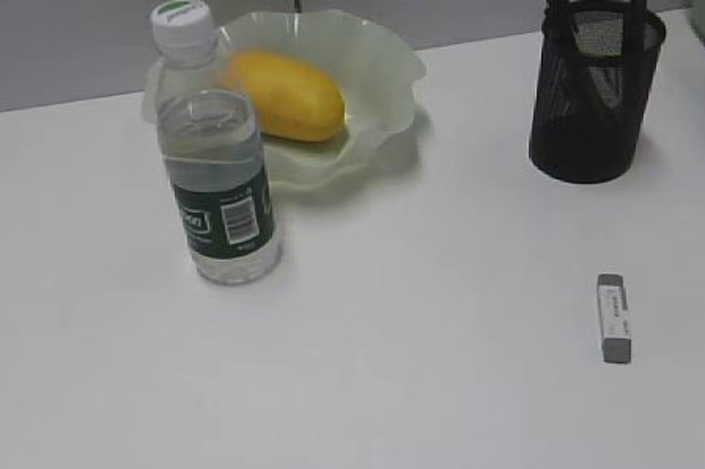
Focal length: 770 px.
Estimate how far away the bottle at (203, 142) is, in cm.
42.7
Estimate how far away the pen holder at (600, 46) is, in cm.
51.8
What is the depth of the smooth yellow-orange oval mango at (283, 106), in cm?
58.5
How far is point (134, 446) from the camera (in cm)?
42.5
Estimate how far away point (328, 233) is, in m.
0.54
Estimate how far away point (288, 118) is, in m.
0.58
